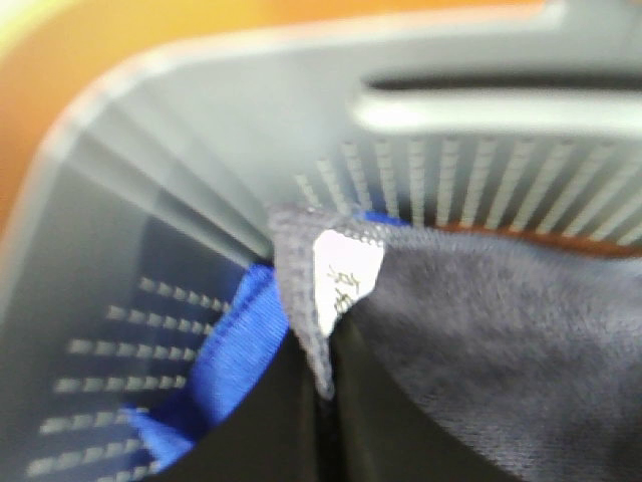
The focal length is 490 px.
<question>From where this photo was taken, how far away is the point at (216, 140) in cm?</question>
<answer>16.1 cm</answer>
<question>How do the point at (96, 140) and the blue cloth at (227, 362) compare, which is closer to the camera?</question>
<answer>the point at (96, 140)</answer>
